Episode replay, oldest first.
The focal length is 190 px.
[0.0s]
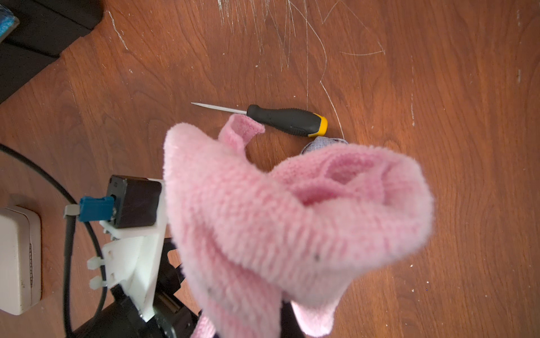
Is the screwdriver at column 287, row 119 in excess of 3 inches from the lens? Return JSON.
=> {"answer": true}
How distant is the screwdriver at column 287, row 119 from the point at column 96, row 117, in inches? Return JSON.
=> {"answer_in": 10.8}
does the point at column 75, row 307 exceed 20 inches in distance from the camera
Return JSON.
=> {"answer": false}
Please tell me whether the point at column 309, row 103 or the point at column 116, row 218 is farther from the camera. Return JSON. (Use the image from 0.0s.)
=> {"answer": "point at column 309, row 103"}
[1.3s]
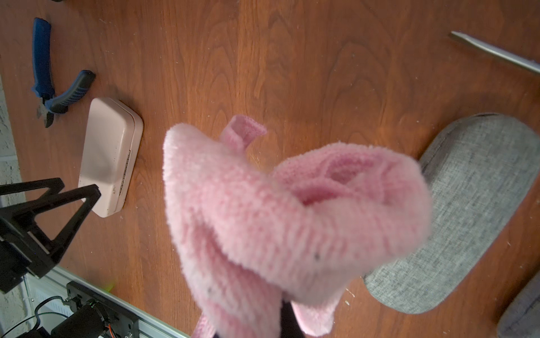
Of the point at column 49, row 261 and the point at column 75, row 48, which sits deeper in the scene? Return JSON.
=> {"answer": "point at column 75, row 48"}
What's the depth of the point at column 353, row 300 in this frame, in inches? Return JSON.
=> {"answer_in": 8.3}
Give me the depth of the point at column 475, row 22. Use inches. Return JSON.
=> {"answer_in": 5.6}
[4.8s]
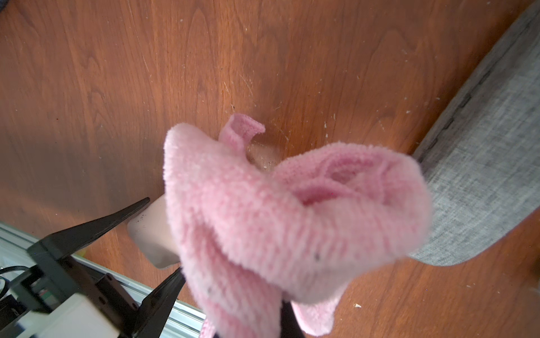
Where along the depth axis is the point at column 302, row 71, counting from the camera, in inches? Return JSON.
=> {"answer_in": 5.8}
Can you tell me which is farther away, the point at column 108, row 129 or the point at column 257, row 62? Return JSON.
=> {"answer": "point at column 108, row 129"}
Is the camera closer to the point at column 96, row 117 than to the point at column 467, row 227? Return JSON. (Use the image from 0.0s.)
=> {"answer": false}
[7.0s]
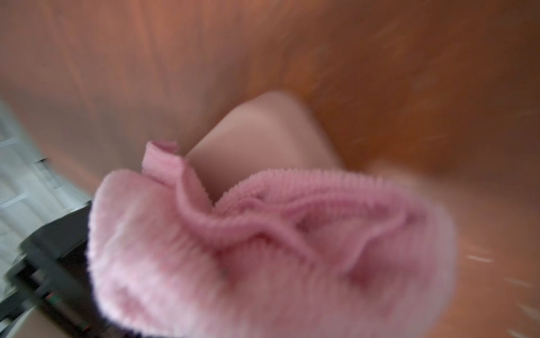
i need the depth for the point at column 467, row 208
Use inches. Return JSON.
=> {"answer_in": 2.9}
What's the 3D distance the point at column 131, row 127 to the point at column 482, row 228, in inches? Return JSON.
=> {"answer_in": 8.8}
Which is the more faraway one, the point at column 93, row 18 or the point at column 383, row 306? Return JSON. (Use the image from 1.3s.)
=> {"answer": "point at column 93, row 18"}
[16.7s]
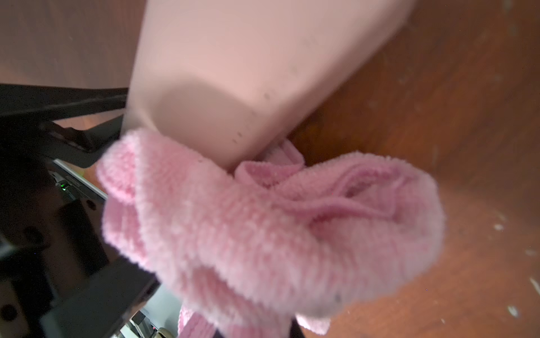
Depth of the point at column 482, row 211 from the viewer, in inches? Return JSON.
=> {"answer_in": 3.1}
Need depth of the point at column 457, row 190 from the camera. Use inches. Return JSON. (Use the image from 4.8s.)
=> {"answer_in": 4.3}
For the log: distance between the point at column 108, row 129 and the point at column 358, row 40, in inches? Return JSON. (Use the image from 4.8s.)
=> {"answer_in": 10.6}
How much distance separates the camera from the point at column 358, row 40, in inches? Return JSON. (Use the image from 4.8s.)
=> {"answer_in": 5.2}
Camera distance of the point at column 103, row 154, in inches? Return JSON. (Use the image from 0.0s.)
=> {"answer_in": 10.8}
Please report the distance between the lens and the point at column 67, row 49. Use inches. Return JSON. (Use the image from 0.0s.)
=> {"answer_in": 10.4}
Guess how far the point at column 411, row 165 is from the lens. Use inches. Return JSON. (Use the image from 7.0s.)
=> {"answer_in": 2.9}
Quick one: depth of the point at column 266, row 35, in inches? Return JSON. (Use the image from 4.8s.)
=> {"answer_in": 5.8}
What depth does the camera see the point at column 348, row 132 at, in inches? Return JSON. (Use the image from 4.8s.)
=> {"answer_in": 5.9}
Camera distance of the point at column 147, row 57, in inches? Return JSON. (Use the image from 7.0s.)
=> {"answer_in": 4.4}
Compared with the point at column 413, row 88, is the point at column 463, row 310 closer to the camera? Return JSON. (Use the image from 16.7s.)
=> {"answer": false}
